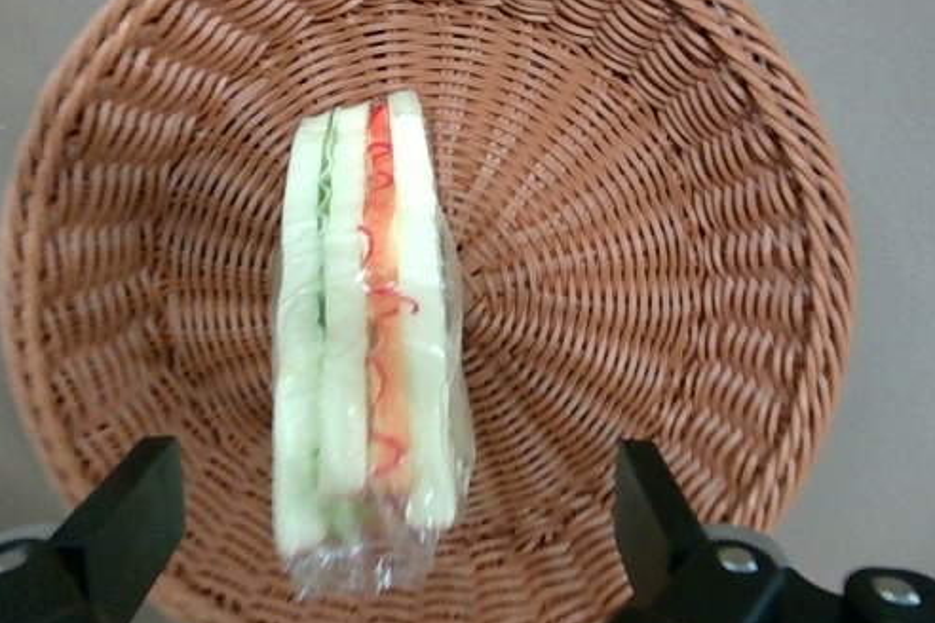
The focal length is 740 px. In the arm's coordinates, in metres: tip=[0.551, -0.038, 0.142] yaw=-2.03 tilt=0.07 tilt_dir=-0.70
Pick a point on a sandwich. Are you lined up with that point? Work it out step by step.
Sandwich: at (363, 340)
Going straight down, the gripper lands at: (411, 399)
Offset right in the image ≈ -0.013 m
Offset up in the image ≈ 0.013 m
Image right, in the arm's axes = (cos(yaw), sin(yaw)) = (cos(-2.03), sin(-2.03)) = (-0.443, -0.896)
Image up, in the arm's axes = (-sin(yaw), cos(yaw)) = (0.896, -0.443)
Move = offset right * image right + offset up * image up = -0.013 * (-0.443, -0.896) + 0.013 * (0.896, -0.443) = (0.017, 0.006) m
New position = tip + move = (0.551, -0.038) + (0.017, 0.006) = (0.568, -0.032) m
Distance to move = sqrt(0.017^2 + 0.006^2) = 0.018 m
Lined up (within 0.02 m)? 0.018 < 0.02, so yes
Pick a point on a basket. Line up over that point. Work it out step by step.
Basket: at (645, 204)
Going straight down, the gripper lands at: (411, 399)
Offset right in the image ≈ 0.088 m
Offset up in the image ≈ 0.043 m
Image right, in the arm's axes = (cos(yaw), sin(yaw)) = (cos(-2.03), sin(-2.03)) = (-0.443, -0.896)
Image up, in the arm's axes = (-sin(yaw), cos(yaw)) = (0.896, -0.443)
Move = offset right * image right + offset up * image up = 0.088 * (-0.443, -0.896) + 0.043 * (0.896, -0.443) = (0.000, -0.098) m
New position = tip + move = (0.551, -0.038) + (0.000, -0.098) = (0.551, -0.136) m
Distance to move = sqrt(0.000^2 + (-0.098)^2) = 0.098 m
Lined up before moving (within 0.02 m)? 0.098 >= 0.02, so no
